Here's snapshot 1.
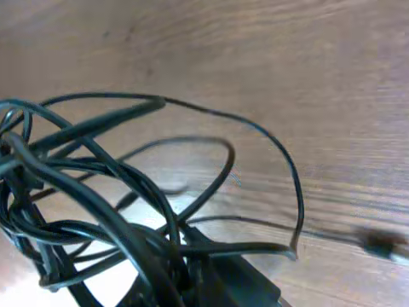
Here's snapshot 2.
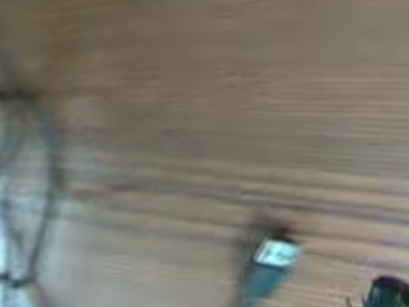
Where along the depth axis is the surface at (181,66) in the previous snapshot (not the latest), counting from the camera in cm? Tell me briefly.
The camera is 29.0 cm from the surface at (181,66) in the previous snapshot (not the latest).

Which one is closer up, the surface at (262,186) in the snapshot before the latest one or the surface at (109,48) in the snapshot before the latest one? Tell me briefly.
The surface at (262,186) in the snapshot before the latest one.

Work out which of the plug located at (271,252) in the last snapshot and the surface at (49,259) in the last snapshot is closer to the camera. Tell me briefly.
Closer: the plug located at (271,252) in the last snapshot

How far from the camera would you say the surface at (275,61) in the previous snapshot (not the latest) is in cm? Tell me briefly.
24.2 cm, roughly.

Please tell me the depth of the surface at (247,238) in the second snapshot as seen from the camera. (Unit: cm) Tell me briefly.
24.7 cm, roughly.

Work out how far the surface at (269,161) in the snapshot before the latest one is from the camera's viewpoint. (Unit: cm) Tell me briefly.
Estimated at 25.9 cm.

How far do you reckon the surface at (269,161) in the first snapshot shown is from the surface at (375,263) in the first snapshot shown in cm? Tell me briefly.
About 11.5 cm.

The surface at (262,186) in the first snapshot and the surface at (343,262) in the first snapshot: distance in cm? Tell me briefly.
About 9.1 cm apart.

